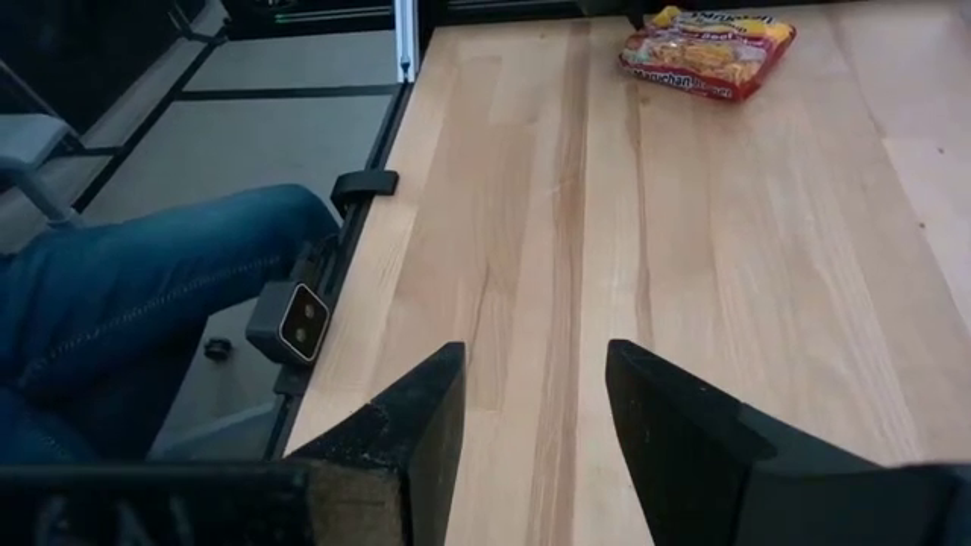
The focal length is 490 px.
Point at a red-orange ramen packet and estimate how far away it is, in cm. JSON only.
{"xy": [703, 52], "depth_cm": 43.8}
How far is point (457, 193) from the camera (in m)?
0.420
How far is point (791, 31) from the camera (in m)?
0.439
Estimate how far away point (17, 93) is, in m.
1.809
